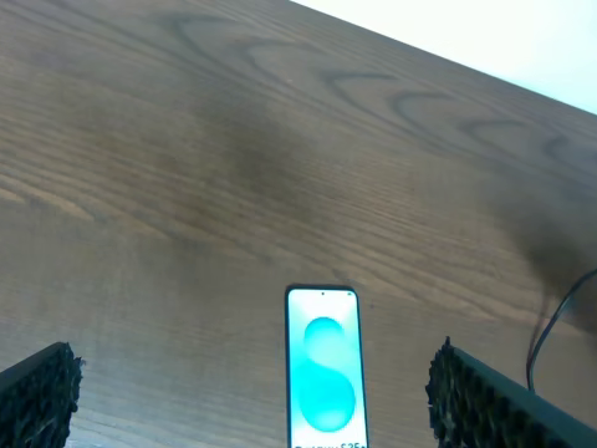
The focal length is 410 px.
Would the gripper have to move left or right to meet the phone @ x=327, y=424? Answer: Right
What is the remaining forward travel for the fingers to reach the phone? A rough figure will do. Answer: 0.18m
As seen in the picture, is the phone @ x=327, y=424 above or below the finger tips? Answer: Below
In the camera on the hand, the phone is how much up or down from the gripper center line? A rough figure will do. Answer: Down: 0.25m
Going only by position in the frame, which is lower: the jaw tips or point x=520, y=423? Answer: Point x=520, y=423
